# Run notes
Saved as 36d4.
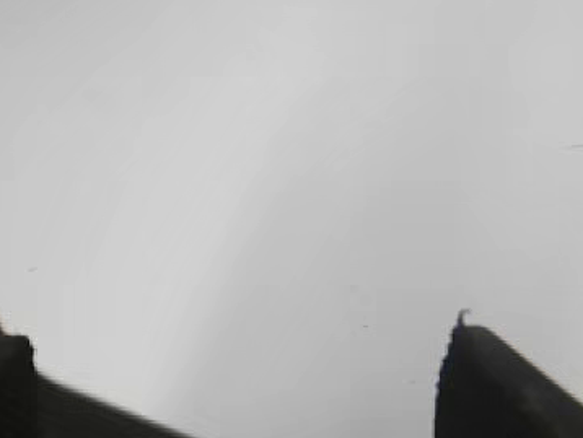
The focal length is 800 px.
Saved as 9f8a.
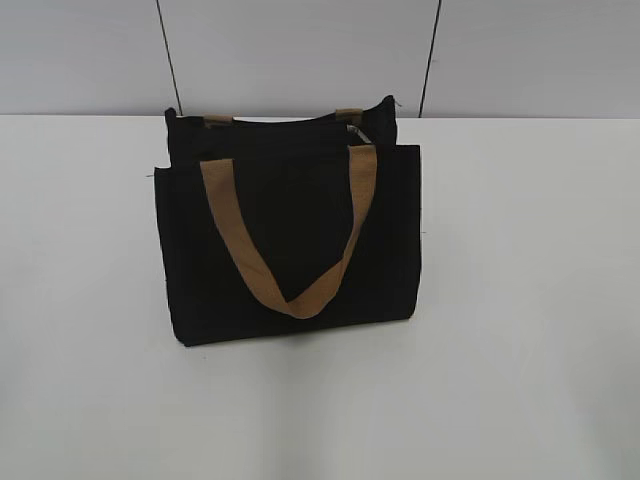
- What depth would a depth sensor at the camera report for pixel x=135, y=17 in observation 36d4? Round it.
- 14 inches.
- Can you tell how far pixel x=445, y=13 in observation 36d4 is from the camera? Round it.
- 14 inches.
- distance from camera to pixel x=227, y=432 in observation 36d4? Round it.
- 12 inches.
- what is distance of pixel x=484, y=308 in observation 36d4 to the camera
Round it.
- 13 inches.
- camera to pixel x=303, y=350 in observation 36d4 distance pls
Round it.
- 12 inches.
